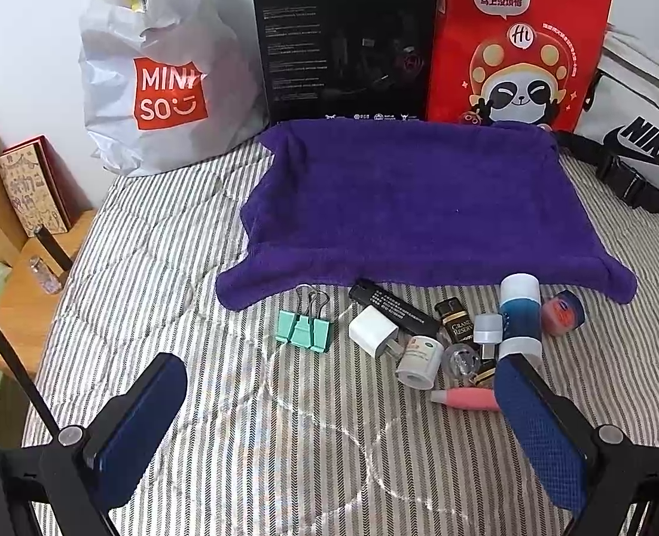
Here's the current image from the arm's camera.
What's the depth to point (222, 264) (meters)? I'd say 0.348 m.
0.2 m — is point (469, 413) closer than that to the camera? no
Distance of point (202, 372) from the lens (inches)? I'd estimate 11.0 in.
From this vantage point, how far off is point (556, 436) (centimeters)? Depth: 6.8 cm.
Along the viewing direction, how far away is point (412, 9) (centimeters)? Somewhere near 33.2 cm.
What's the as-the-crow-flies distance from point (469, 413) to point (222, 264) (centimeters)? Roughly 25.8 cm in a straight line.
